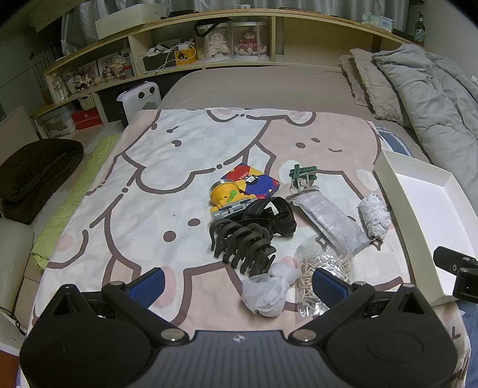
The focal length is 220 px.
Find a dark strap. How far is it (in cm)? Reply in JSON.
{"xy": [283, 223], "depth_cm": 31.1}
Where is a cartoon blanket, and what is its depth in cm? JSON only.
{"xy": [143, 216], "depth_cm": 35.8}
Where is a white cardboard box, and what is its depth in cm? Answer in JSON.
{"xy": [427, 203], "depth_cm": 36.7}
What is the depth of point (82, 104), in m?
1.018
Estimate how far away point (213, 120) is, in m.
0.547
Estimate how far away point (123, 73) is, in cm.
92.1
